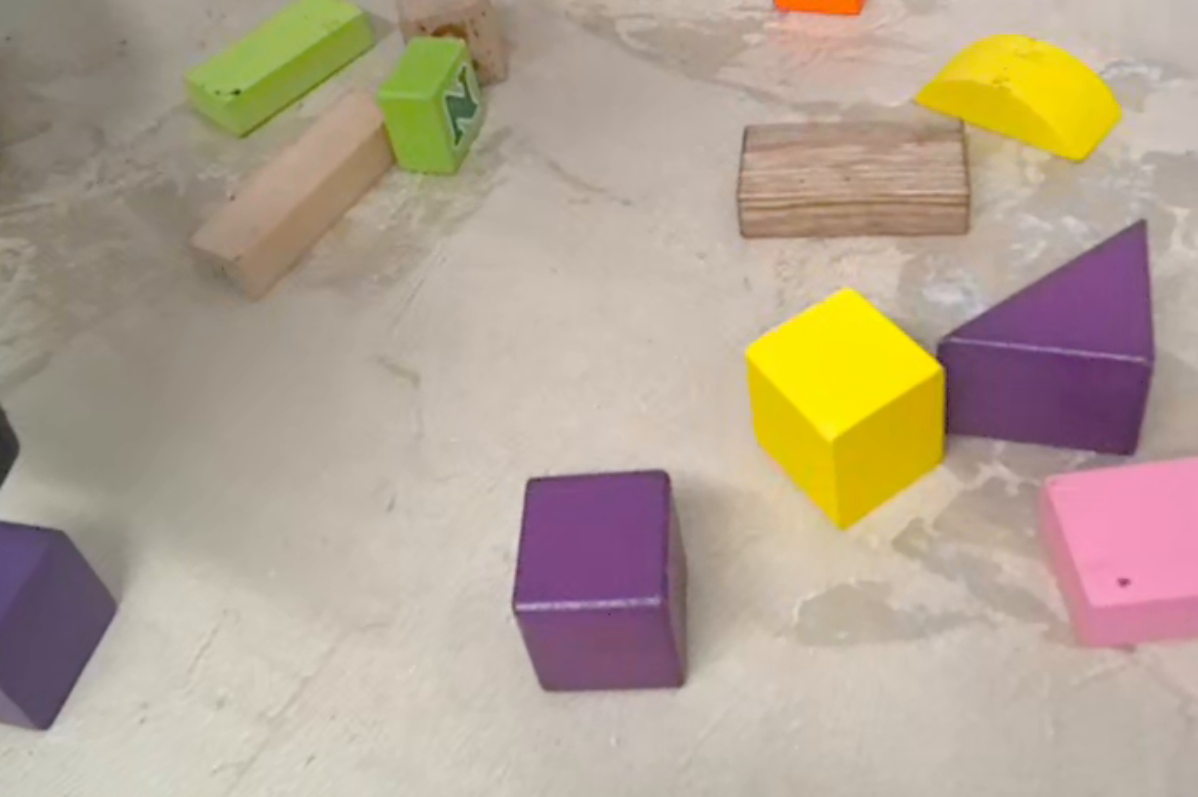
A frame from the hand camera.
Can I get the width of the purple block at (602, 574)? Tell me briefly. About 3.2 centimeters across.
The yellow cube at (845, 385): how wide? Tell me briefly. 3.8 centimeters wide.
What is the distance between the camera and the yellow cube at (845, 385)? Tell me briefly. The depth is 24.2 centimeters.
